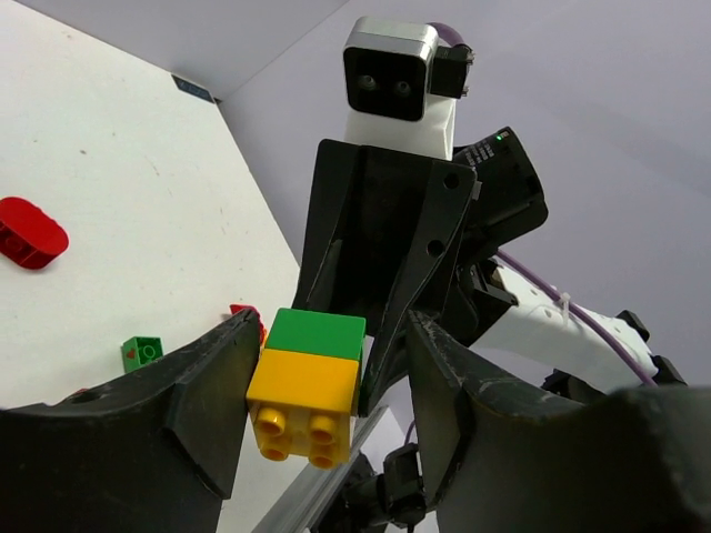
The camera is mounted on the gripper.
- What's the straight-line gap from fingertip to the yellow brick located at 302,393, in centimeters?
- 3.0 centimeters
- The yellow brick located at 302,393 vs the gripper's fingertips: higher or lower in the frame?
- lower
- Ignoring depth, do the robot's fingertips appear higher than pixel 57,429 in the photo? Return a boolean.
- true
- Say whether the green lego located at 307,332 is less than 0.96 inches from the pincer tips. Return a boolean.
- true
